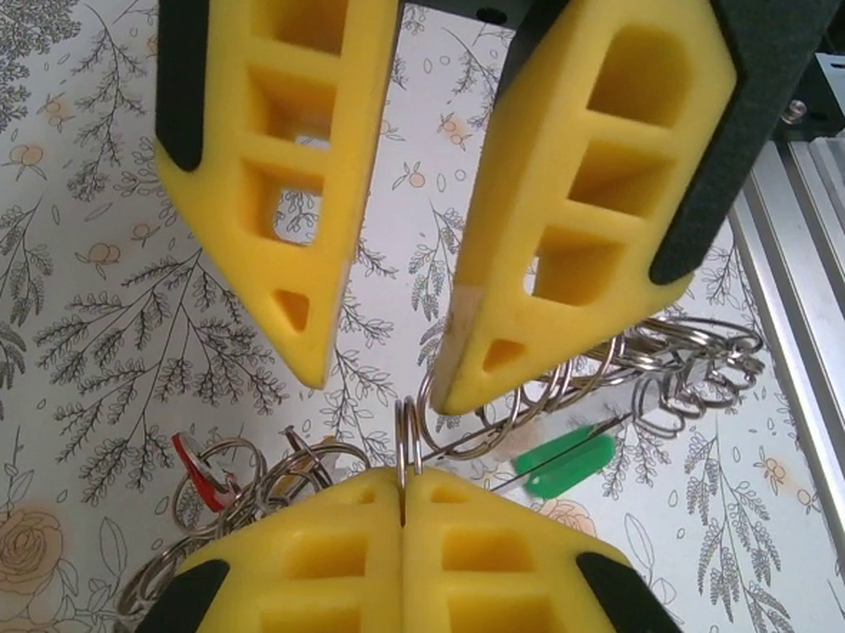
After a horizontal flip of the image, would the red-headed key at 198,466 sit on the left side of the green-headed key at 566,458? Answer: no
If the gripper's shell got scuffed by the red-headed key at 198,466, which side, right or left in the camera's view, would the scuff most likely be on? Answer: left
